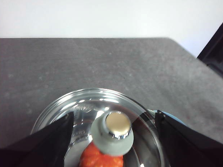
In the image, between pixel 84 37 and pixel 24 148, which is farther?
pixel 84 37

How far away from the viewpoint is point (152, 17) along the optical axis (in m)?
0.878

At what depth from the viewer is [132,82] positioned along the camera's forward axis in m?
0.634

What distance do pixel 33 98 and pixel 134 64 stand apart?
0.437 metres

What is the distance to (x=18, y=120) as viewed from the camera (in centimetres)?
40.3

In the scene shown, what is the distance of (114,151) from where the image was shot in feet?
0.771

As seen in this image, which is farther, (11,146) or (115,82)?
(115,82)

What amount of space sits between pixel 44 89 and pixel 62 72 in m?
0.094

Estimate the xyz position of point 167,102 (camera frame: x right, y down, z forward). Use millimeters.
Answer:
(208, 70, 611)

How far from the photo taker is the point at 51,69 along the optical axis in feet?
1.833

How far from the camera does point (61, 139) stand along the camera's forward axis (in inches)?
4.22

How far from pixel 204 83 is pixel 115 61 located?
44.8 cm

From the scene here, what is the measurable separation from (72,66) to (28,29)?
218 millimetres

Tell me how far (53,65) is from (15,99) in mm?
179

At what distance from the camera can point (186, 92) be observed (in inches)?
27.39

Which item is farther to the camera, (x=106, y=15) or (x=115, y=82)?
(x=106, y=15)

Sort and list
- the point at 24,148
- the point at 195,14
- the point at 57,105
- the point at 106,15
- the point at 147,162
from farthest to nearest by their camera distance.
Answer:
the point at 195,14, the point at 106,15, the point at 147,162, the point at 57,105, the point at 24,148

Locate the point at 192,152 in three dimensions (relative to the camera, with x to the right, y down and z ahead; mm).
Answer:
(41, 35, 83)

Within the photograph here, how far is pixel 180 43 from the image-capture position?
1.143 meters

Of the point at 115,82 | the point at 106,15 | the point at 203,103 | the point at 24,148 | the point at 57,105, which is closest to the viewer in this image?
the point at 24,148

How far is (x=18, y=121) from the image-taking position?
15.78 inches

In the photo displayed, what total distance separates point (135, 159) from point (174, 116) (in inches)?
9.59

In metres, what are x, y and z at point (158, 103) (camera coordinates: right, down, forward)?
(0.170, 0.073, 0.591)
